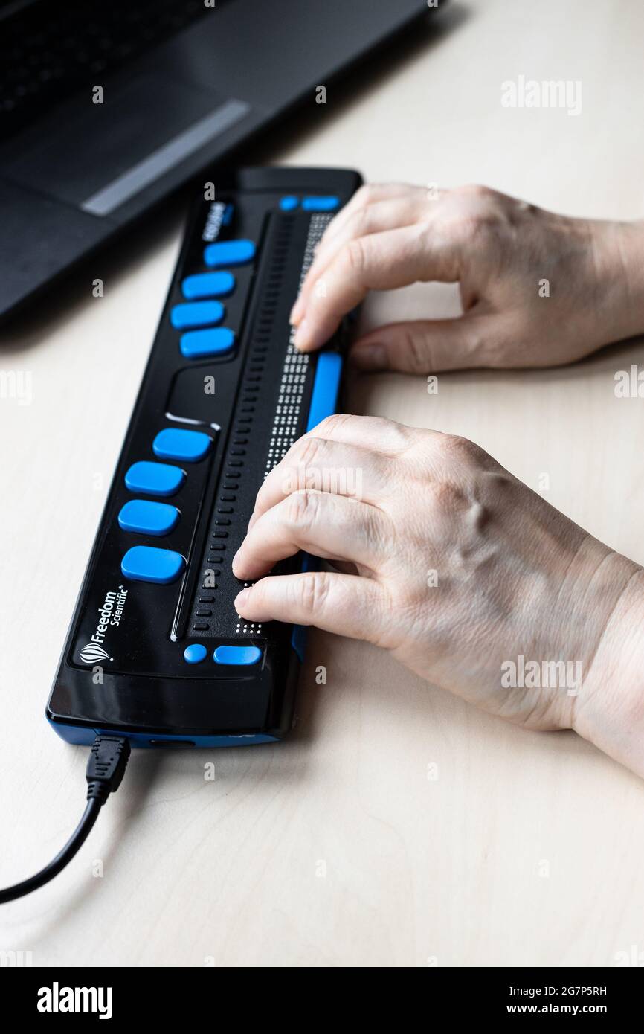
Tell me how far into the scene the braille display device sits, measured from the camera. 0.642 m
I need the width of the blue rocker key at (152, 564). 0.015 m
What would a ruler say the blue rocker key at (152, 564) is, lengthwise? 0.026 m
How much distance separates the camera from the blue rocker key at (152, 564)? 0.611 m
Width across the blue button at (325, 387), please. 0.012 m
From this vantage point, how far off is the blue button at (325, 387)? 0.680 m
